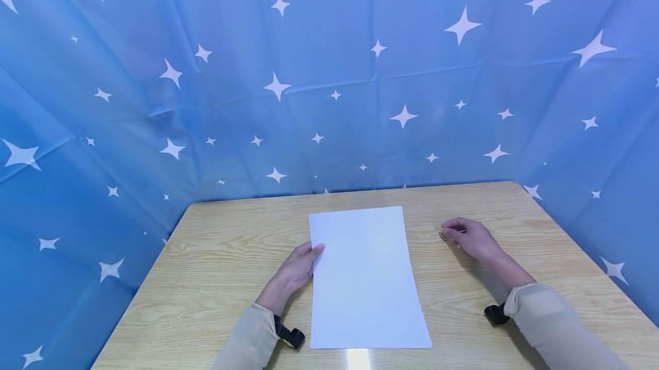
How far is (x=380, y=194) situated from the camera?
0.719 meters

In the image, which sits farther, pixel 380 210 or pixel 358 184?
pixel 358 184

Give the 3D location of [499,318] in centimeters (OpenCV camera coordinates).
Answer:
(30.9, 26.0, 42.5)

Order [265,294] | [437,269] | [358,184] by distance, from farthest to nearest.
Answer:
[358,184] → [437,269] → [265,294]

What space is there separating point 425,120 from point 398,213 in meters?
0.264

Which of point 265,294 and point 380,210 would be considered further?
point 380,210

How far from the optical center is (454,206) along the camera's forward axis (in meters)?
0.642

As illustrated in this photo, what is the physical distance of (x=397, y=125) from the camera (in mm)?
598

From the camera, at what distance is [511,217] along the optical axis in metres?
0.603

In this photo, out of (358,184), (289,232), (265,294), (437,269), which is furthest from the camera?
(358,184)

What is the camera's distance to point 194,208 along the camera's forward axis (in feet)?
2.461

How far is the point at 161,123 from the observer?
57.2 cm

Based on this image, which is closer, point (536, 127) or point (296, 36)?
point (296, 36)

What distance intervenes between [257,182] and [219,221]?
0.537 ft

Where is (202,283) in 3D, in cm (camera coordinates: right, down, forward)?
(-27.2, 24.9, 55.2)

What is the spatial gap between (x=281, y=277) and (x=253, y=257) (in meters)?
0.159

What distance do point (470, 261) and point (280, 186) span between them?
528mm

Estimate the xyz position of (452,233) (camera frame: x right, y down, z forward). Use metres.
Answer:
(0.280, 0.117, 0.523)

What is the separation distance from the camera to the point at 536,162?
62.8 cm

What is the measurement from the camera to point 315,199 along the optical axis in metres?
0.739

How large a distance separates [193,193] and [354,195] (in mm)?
485

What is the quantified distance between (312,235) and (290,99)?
13.44 inches

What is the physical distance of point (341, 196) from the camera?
2.419 ft
